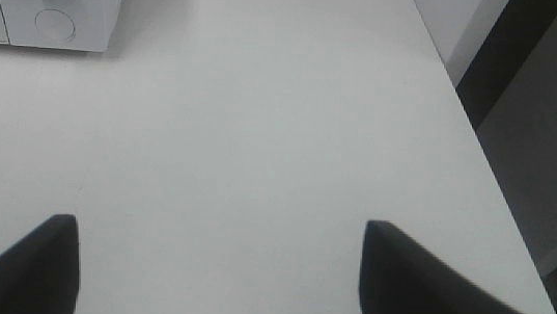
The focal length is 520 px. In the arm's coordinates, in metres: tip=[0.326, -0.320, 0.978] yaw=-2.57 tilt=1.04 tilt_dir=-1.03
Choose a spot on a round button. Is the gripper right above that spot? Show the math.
Round button: pixel (55, 25)
Going straight down, the gripper lands: below the image
Error right in the image ~ -0.144 m
Error up in the image ~ 0.330 m
Image right, in the arm's axes = (cos(yaw), sin(yaw)) = (cos(-2.57), sin(-2.57)) = (-0.841, -0.541)
Image up, in the arm's axes = (-sin(yaw), cos(yaw)) = (0.541, -0.841)
Move = error right * image right + error up * image up = -0.144 * (-0.841, -0.541) + 0.330 * (0.541, -0.841) = (0.300, -0.200) m
Target = tip + move = (0.326, -0.320) + (0.300, -0.200) = (0.626, -0.520) m
Distance to move = sqrt(0.300**2 + (-0.200)**2) = 0.361 m
Lined up (within 0.02 m)? 0.361 >= 0.02, so no
